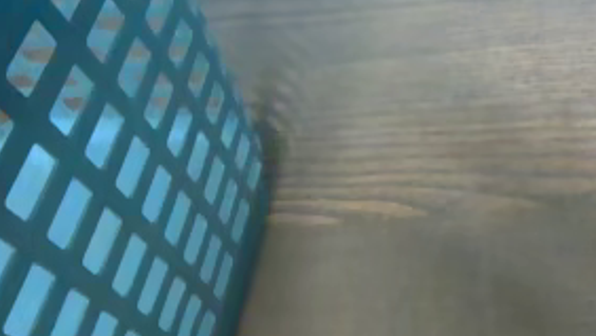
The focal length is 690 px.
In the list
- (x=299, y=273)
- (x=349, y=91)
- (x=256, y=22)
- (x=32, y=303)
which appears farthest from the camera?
(x=256, y=22)

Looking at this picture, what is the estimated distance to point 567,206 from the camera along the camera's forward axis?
410 millimetres

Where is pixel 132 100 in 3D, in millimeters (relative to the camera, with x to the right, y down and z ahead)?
(-68, -28, 318)

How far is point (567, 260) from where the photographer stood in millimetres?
391

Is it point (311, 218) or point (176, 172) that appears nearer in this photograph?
point (176, 172)

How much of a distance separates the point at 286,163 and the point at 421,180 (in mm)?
102

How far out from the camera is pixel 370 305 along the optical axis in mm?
422

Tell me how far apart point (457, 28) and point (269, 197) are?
19.3cm

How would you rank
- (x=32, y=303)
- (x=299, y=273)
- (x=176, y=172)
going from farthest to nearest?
(x=299, y=273) → (x=176, y=172) → (x=32, y=303)

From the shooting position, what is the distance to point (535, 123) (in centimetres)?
45.2

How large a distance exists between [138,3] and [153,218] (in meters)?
0.096

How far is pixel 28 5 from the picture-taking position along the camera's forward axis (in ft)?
0.827

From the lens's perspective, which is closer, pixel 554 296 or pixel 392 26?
pixel 554 296

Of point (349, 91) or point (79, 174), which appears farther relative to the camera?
point (349, 91)

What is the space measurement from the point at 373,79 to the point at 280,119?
2.98 inches

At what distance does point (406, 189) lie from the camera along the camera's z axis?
45.9 centimetres

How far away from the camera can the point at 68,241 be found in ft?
0.931

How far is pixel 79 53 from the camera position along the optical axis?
284 mm

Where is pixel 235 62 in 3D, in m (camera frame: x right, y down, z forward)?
(-0.046, -0.084, 0.581)

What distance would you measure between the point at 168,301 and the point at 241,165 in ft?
0.345

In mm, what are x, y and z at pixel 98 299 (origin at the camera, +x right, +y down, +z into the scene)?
(-79, 54, 301)

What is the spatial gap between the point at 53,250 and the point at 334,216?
0.222 meters

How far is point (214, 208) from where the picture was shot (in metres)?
0.394
